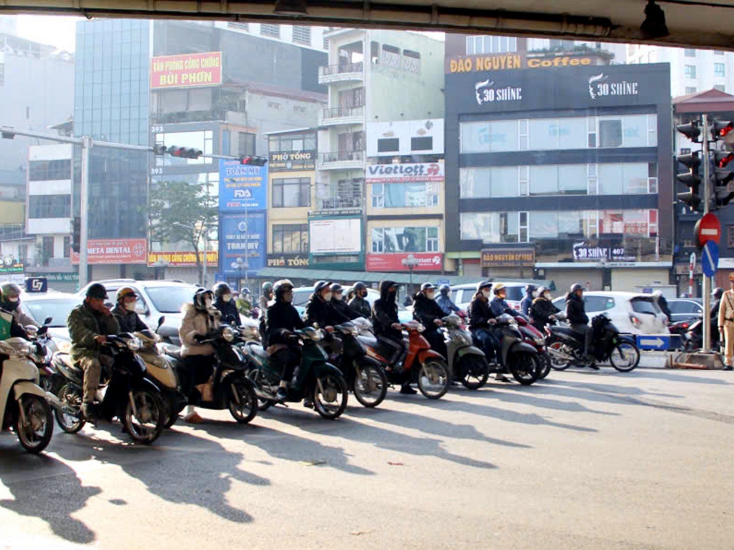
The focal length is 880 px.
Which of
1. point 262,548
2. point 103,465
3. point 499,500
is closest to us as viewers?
point 262,548

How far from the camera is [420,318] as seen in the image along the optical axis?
13132mm

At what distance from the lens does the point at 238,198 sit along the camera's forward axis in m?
57.8

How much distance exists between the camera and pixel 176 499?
6601mm

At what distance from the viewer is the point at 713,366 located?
54.5ft

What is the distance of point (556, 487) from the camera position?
22.1 ft

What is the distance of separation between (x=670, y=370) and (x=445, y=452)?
9.98 m

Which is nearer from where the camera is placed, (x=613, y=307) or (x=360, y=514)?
(x=360, y=514)

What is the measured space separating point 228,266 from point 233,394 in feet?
160

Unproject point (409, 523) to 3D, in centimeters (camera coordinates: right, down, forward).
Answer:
(28, 164, 581)

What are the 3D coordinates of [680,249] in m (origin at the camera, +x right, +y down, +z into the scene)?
(16.91, -1.38, 46.99)

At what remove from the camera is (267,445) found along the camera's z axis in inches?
347

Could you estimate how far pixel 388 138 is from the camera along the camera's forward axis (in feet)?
171

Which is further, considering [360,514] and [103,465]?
[103,465]

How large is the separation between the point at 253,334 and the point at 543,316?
23.6 feet

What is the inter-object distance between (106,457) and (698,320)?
608 inches

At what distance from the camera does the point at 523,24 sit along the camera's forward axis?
9934 millimetres

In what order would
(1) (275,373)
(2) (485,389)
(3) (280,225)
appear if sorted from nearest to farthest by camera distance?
1. (1) (275,373)
2. (2) (485,389)
3. (3) (280,225)

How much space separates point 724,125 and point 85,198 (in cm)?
1838

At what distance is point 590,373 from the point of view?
53.1ft

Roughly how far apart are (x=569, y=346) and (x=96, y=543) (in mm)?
12326

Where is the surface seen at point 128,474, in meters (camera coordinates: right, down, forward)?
(-2.03, 1.70, 7.54)
